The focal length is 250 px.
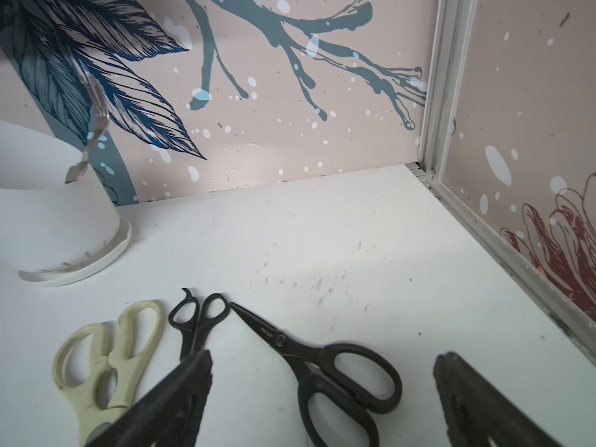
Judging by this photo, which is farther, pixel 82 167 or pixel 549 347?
pixel 82 167

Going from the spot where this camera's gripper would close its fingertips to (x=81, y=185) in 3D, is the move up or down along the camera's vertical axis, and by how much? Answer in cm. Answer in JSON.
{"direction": "up", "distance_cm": 9.0}

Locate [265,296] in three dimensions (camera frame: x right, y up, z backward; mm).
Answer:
(-32, -70, -264)

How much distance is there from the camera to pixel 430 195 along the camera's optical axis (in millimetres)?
379

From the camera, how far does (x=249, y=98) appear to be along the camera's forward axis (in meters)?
0.446

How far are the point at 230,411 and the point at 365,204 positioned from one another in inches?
11.37

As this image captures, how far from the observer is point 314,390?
183 mm

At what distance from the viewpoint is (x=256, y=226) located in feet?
1.186

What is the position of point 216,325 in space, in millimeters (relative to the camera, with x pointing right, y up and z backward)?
(-75, -89, -244)

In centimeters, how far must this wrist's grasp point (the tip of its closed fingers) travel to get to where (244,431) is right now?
12.6

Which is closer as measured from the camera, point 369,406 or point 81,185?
point 369,406

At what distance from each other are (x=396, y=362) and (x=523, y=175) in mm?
291

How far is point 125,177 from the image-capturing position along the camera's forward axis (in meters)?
0.517

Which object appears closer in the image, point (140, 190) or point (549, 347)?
point (549, 347)

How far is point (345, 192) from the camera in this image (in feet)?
1.343

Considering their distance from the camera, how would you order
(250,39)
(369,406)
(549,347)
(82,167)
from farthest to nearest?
1. (250,39)
2. (82,167)
3. (549,347)
4. (369,406)

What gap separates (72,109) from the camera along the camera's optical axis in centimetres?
45.1

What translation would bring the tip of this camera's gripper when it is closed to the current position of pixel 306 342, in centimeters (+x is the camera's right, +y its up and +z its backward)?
(0.0, -4.7, -12.5)

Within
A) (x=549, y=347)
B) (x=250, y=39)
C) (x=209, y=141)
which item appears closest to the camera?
(x=549, y=347)

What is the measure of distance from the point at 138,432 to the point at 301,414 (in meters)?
0.136

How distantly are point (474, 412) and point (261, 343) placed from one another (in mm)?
181

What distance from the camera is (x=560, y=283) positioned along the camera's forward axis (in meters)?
0.271

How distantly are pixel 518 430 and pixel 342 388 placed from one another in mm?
146

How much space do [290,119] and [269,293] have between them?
1.046 feet

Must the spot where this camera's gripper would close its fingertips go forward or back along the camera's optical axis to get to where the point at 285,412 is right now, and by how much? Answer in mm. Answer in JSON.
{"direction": "forward", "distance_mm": 87}

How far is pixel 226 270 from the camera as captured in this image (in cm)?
29.9

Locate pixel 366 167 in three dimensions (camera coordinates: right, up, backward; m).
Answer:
(0.143, 0.109, -0.508)
